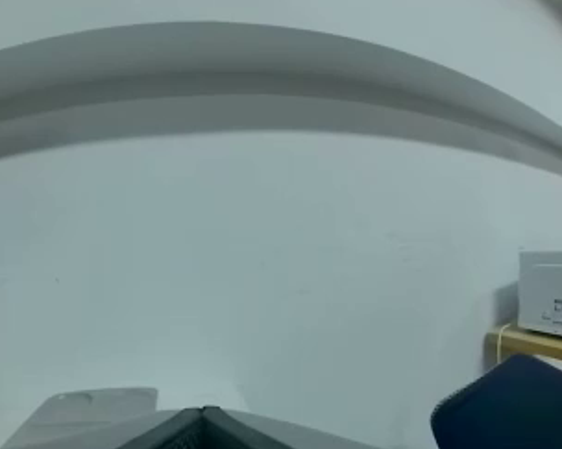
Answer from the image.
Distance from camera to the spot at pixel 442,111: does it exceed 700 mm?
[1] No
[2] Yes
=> [2]
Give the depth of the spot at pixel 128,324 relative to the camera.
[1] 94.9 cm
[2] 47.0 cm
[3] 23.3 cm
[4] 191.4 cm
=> [2]
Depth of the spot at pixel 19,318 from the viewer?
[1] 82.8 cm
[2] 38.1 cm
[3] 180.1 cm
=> [2]
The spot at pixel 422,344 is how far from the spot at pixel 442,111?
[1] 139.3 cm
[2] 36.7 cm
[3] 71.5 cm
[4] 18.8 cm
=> [3]
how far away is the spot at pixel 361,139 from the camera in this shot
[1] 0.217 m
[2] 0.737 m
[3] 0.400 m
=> [2]
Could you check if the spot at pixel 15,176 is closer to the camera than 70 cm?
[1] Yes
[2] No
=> [1]
